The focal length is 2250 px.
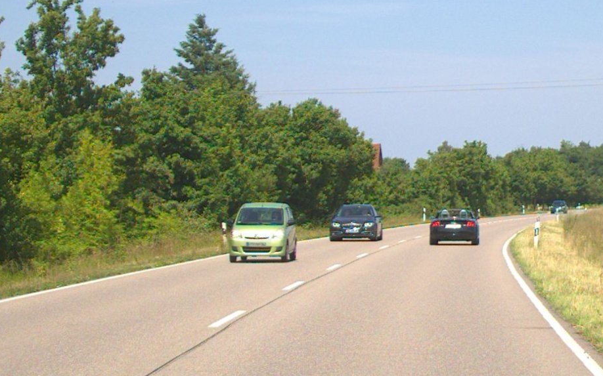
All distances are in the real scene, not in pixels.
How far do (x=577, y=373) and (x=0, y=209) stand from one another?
33.1 meters

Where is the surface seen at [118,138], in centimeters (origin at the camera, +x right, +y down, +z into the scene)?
(-573, -153, 7110)

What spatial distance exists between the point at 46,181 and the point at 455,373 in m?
44.3

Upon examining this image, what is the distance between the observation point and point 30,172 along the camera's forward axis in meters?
53.0

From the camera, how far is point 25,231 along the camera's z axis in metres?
53.2

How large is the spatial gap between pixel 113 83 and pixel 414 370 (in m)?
56.6

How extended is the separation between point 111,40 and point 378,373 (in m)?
54.6

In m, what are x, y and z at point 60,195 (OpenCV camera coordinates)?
(-6.59, 0.22, 61.88)

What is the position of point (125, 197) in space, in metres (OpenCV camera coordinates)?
(-5.43, 0.30, 69.93)

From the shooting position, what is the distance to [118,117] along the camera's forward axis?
71.2m

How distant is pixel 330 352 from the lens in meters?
22.7

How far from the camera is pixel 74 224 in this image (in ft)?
204

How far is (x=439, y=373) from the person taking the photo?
64.9 ft

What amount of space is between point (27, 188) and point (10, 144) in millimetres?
1330

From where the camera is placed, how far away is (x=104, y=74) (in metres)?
73.4

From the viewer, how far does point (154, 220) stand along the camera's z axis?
73873mm

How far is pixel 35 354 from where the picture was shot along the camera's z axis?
2250 cm
